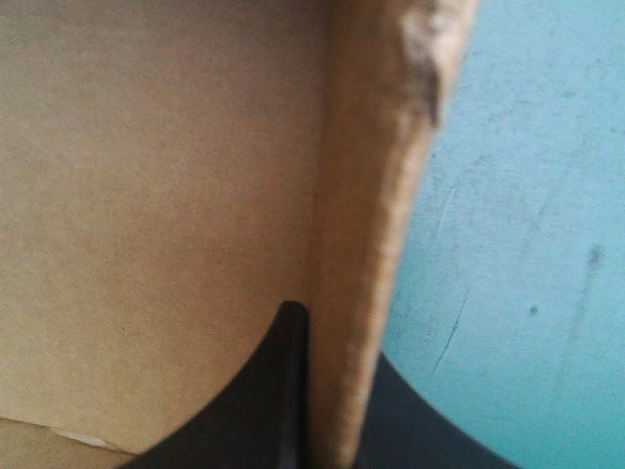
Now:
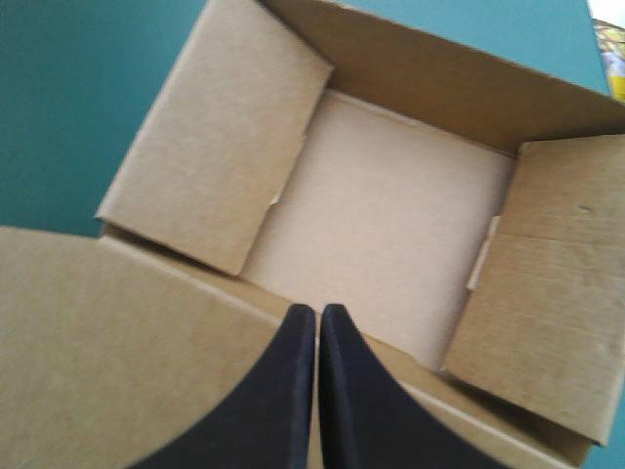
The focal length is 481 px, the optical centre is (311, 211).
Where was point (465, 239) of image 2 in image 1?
out of view
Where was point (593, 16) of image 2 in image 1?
out of view
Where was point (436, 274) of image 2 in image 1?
out of view
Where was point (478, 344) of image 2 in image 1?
out of view
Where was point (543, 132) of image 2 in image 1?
out of view
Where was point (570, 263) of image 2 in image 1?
out of view
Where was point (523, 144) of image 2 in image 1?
out of view
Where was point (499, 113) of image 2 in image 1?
out of view
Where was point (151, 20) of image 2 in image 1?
out of view
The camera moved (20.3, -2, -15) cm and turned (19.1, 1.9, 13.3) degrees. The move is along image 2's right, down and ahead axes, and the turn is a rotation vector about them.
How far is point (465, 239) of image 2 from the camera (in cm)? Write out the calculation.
In image 1: out of view, so can't triangulate
Depth ~ 37.3 cm
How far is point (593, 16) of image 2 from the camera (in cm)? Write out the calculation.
In image 1: out of view, so can't triangulate
Depth ~ 41.6 cm
